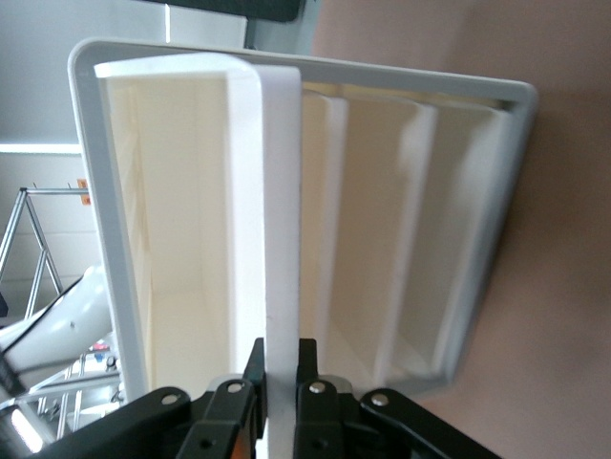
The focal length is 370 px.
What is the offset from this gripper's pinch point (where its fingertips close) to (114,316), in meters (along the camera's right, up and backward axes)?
(-0.101, 0.014, -0.047)

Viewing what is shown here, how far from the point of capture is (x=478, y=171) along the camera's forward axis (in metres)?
0.29

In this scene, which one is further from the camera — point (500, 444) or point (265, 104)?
point (500, 444)

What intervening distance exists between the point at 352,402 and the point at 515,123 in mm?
243

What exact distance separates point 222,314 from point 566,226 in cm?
28.0

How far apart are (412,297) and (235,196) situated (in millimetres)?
189

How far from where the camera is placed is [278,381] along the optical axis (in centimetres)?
13.0

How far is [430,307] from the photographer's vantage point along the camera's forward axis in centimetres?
35.0

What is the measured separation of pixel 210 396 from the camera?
0.12 meters

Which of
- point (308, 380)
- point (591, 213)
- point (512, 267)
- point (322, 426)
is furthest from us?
point (512, 267)

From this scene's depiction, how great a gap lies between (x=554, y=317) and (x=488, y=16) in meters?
0.25

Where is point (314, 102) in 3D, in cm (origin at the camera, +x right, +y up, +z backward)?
(0.4, 8.0, -22.7)

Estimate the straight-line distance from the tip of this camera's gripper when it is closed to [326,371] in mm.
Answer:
200

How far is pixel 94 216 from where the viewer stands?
19.0 centimetres

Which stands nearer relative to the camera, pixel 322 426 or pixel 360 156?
pixel 322 426

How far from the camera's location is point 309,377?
0.13 m

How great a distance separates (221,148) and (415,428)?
25.1 cm

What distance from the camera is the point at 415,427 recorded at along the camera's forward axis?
3.84 inches

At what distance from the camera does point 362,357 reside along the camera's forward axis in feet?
1.14

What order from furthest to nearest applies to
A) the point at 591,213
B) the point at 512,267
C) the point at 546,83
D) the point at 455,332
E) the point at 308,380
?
the point at 455,332
the point at 512,267
the point at 546,83
the point at 591,213
the point at 308,380

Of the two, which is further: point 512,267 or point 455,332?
point 455,332

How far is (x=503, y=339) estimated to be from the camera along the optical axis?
1.008ft

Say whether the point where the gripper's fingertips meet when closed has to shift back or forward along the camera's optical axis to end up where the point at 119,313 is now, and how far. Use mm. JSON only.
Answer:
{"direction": "forward", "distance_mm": 46}

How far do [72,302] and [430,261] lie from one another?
460 millimetres

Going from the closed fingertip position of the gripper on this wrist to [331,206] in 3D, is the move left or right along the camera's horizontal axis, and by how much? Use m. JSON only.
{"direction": "right", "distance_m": 0.026}

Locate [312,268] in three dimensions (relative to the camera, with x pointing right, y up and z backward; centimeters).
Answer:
(0.3, -2.5, -27.1)

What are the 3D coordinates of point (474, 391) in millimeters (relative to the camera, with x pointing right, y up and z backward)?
(154, -146, -339)
